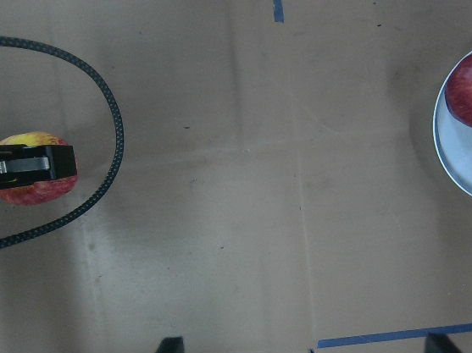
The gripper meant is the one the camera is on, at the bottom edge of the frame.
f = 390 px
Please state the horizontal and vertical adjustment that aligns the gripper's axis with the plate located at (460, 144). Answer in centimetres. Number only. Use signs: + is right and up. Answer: [19.6, 9.8]
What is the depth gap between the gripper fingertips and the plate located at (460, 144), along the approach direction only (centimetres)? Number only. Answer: 28.6
